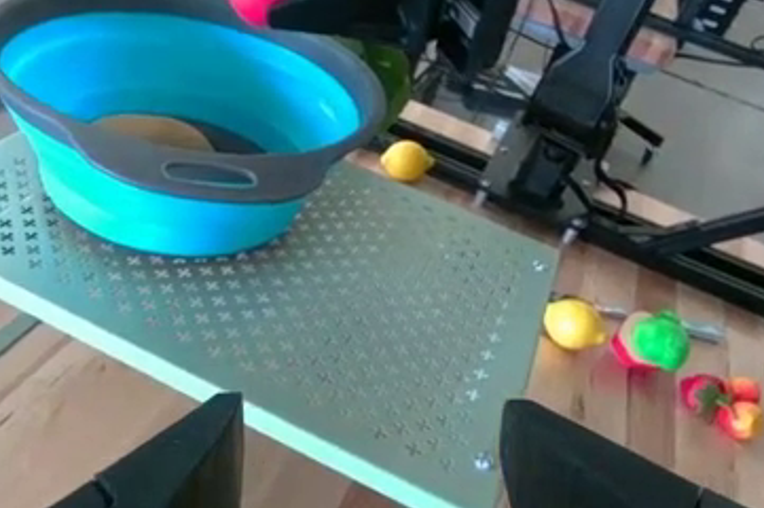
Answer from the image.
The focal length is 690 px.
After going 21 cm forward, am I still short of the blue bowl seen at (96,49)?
yes
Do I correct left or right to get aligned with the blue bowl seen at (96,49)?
left
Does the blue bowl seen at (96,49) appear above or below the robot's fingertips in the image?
above
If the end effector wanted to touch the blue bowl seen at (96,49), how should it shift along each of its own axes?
13.3 cm left, 6.7 cm up, 32.2 cm forward
